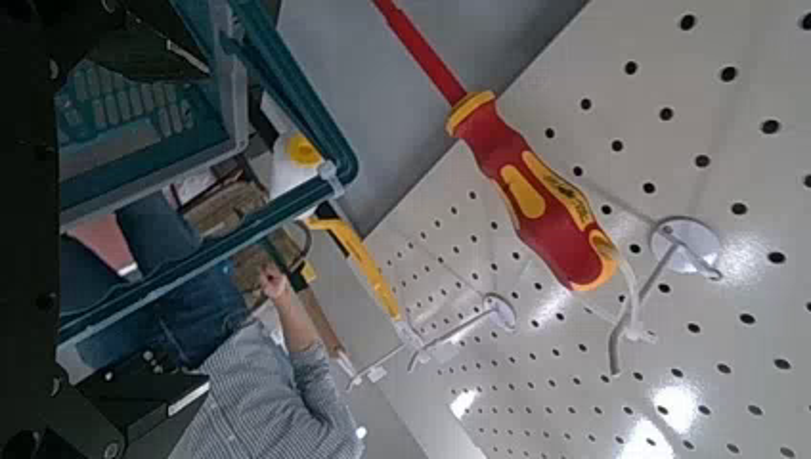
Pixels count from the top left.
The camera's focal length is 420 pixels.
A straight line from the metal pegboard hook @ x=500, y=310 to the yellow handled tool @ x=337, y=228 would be 6.2 in long.
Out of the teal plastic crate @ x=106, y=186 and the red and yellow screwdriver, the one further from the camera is the teal plastic crate.
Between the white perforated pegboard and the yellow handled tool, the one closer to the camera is the white perforated pegboard.
